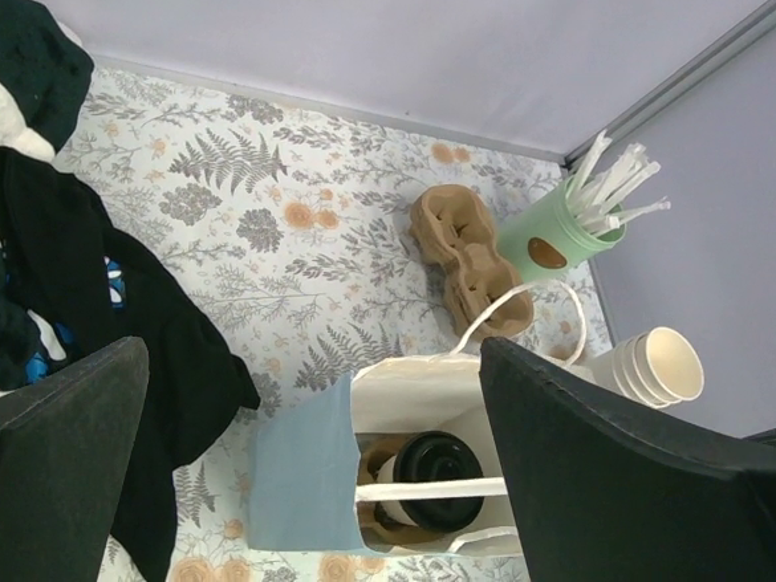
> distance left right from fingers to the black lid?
0.105 meters to the right
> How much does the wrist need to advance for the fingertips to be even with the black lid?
0.124 meters
